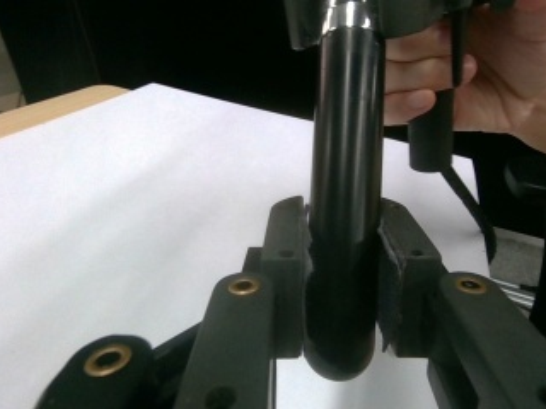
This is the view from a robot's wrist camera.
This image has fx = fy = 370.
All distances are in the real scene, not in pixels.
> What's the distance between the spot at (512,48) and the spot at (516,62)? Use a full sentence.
The 3D distance between the spot at (512,48) and the spot at (516,62) comes to 0.008m.
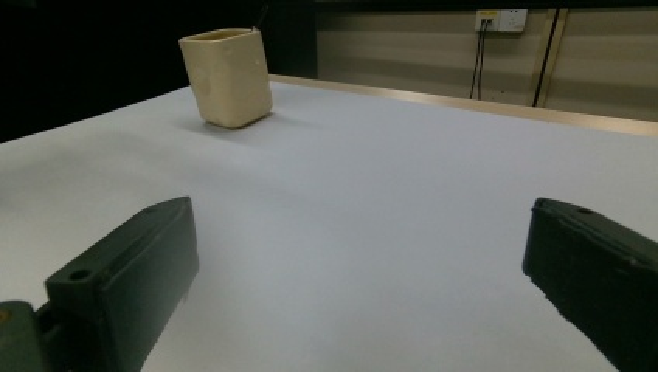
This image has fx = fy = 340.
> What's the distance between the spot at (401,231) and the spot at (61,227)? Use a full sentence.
The 3D distance between the spot at (401,231) and the spot at (61,227) comes to 0.281m.
